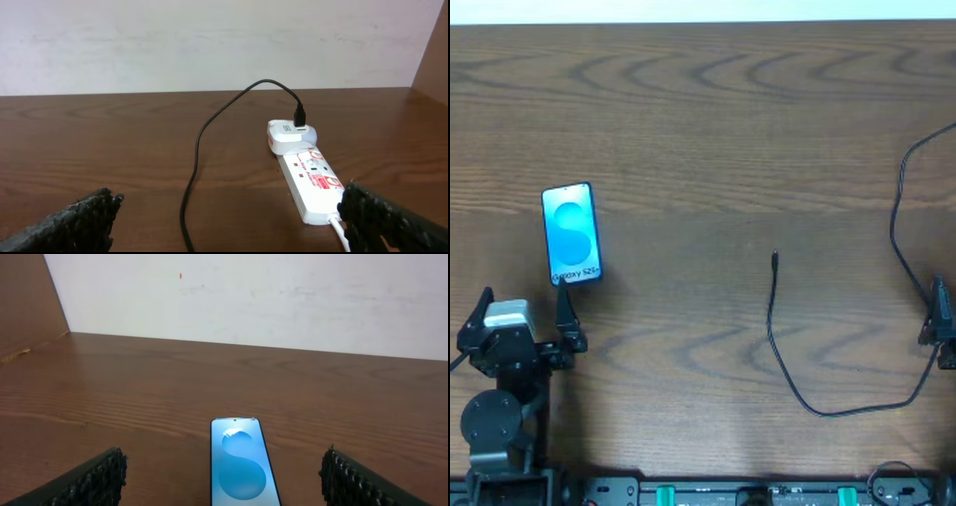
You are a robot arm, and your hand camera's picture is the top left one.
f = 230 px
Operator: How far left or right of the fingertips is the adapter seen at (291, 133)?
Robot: Right by 101 mm
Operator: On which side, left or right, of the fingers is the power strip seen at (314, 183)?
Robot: Right
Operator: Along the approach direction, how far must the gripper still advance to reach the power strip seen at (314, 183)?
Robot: Approx. 166 mm
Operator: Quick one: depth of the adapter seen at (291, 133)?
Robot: Approx. 339 mm
